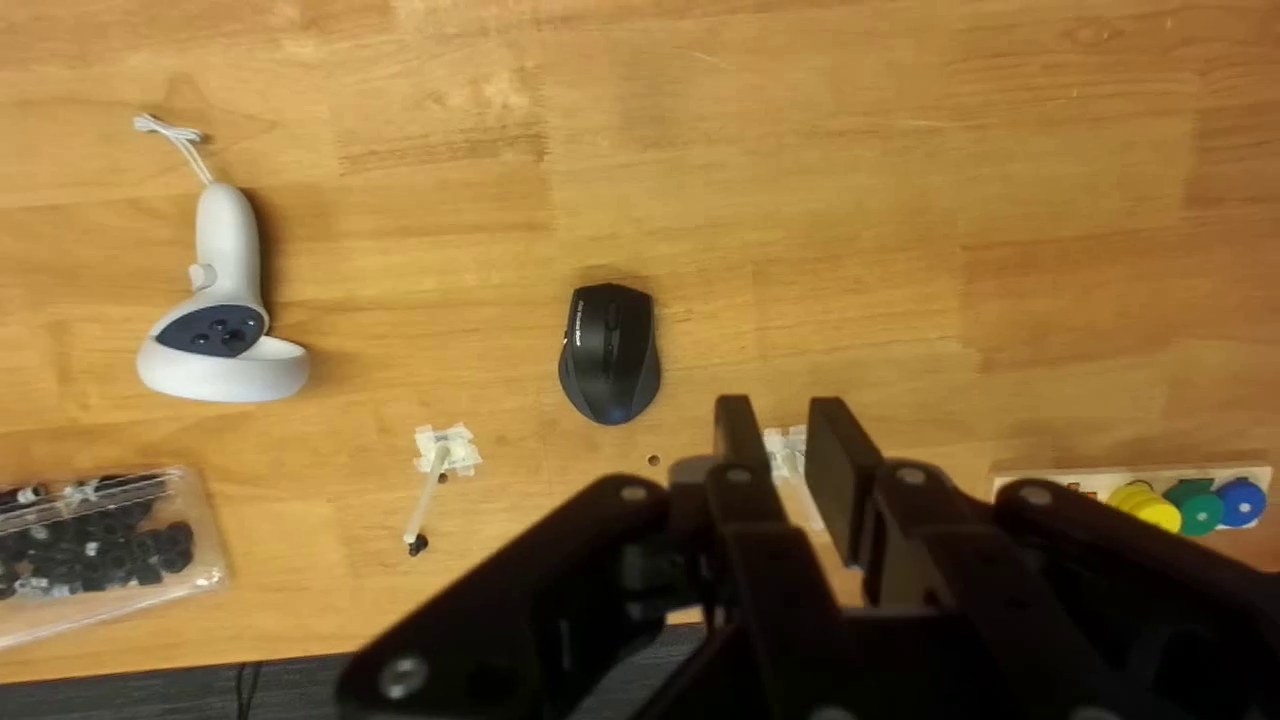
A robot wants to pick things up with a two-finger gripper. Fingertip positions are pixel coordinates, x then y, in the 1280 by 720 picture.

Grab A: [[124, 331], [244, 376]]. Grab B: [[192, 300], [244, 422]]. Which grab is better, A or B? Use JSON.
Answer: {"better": "B", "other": "finger_hits_object"}

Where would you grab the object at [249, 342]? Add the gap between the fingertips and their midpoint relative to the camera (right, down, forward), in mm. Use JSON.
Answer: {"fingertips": [[168, 297], [201, 408]], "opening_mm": 72, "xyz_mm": [-279, -6, 448]}

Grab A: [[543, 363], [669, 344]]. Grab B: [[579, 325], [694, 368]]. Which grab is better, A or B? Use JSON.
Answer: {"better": "A", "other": "finger_hits_object"}

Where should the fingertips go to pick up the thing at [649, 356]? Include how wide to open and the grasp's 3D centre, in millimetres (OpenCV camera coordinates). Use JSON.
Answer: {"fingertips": [[544, 354], [669, 352]], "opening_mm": 87, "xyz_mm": [-25, -7, 509]}

